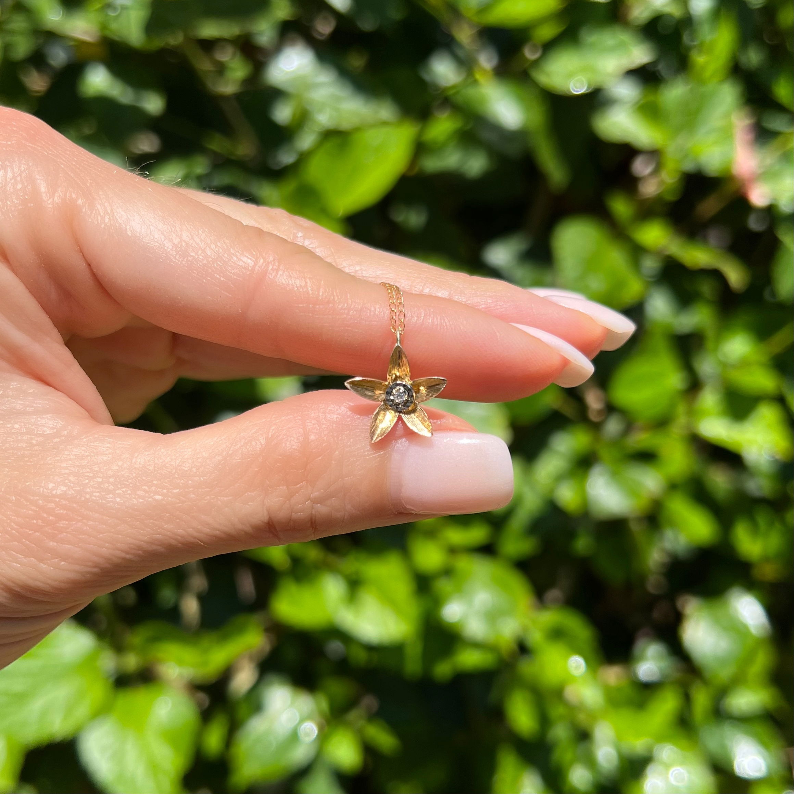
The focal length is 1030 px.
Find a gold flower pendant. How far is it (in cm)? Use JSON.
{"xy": [397, 384], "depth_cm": 15.0}
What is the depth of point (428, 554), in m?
0.200
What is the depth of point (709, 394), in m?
0.200
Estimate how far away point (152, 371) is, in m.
0.191
